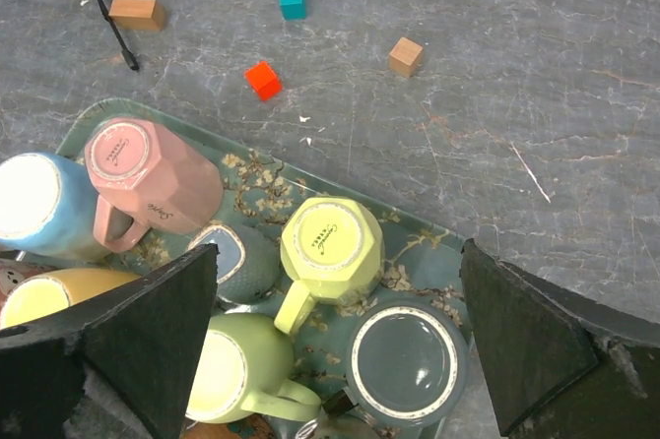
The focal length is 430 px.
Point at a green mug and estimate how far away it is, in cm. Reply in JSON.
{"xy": [241, 387], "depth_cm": 27.7}
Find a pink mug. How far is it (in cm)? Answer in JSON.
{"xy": [158, 182], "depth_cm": 32.6}
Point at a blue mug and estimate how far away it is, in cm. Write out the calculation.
Location: (38, 195)
Endpoints: (39, 254), (52, 154)
Size in pixels = √((52 − 39)² + (254 − 154)²) = 101 px
Actual size ≈ 8.4 cm
Depth = focal length × actual size ÷ size in pixels = 430 × 8.4 ÷ 101 = 35.8 cm
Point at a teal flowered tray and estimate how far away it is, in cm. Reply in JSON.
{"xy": [267, 187], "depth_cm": 42.2}
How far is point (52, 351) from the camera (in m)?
0.065
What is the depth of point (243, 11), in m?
0.482
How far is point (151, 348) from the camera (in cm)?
9.7
